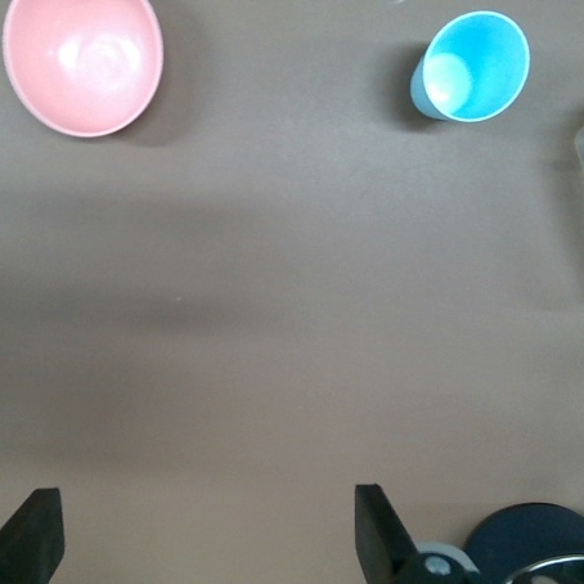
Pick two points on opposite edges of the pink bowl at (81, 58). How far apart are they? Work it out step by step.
Physical size: about 13.2 cm
Edge pixels: (7, 68), (161, 68)
Apparent size = 161 - 7 = 154 px
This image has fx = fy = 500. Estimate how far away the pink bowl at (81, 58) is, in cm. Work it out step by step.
Distance = focal length * physical size / apparent size = 500 * 13.2 / 154 = 42.9 cm
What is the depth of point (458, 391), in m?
0.530
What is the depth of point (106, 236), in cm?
51.2
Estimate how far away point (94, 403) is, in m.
0.565
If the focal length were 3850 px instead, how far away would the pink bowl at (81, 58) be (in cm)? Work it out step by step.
Distance = focal length * physical size / apparent size = 3850 * 13.2 / 154 = 330.0 cm
